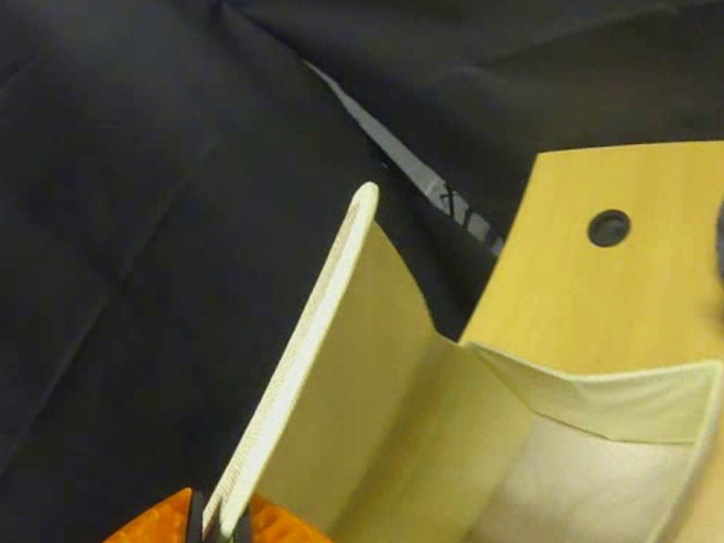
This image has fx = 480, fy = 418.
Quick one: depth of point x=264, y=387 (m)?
0.798 meters.
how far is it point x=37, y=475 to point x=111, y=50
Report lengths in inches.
32.1 inches.
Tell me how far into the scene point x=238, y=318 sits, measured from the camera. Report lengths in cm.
76.3 centimeters.
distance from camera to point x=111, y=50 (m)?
0.609 meters.
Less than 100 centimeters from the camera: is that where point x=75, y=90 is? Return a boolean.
True
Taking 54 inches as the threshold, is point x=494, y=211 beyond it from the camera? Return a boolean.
False
